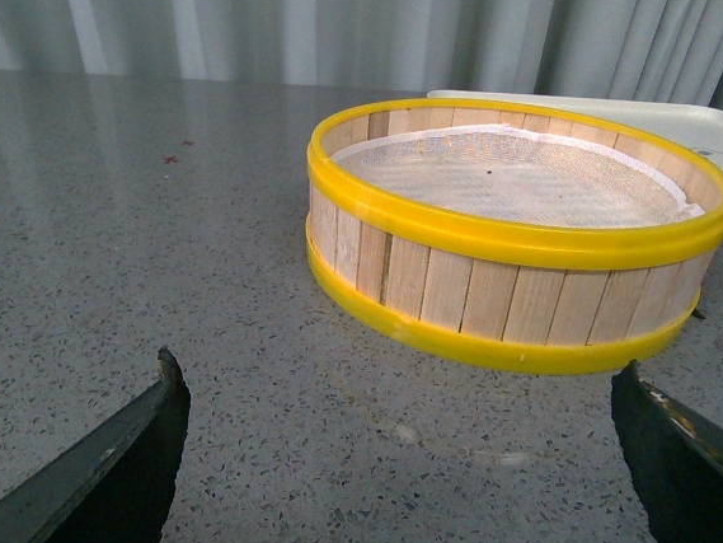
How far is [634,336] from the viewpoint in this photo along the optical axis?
218 millimetres

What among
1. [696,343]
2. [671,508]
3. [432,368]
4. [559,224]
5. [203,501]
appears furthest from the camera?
[559,224]

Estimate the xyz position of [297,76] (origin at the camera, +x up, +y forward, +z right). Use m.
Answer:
(0.278, 0.728, -0.091)

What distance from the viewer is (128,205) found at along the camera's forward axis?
34.3 cm

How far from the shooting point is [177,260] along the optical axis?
28.2 centimetres

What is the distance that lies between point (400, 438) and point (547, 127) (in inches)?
10.65

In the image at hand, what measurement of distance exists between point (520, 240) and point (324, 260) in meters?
0.10

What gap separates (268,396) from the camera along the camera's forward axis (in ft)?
0.64

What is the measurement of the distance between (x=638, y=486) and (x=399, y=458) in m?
0.09

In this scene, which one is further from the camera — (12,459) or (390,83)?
(390,83)

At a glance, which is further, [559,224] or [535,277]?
[559,224]

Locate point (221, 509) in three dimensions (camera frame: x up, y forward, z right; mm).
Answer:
(-74, 154, -43)

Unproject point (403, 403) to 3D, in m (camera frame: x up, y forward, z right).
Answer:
(-0.052, 0.198, 0.016)

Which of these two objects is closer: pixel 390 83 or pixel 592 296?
pixel 592 296

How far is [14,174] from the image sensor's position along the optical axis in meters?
0.38

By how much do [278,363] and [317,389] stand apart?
0.074ft

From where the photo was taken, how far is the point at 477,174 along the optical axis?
34.5 centimetres

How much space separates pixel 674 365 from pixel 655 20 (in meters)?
0.63

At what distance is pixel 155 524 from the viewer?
0.277 ft

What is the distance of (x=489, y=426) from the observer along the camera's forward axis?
0.19 m

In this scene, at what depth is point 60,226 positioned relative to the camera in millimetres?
309

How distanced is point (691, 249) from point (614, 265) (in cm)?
3.9

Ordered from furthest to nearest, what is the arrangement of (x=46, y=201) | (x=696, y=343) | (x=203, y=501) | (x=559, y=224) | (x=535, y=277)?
1. (x=46, y=201)
2. (x=559, y=224)
3. (x=696, y=343)
4. (x=535, y=277)
5. (x=203, y=501)
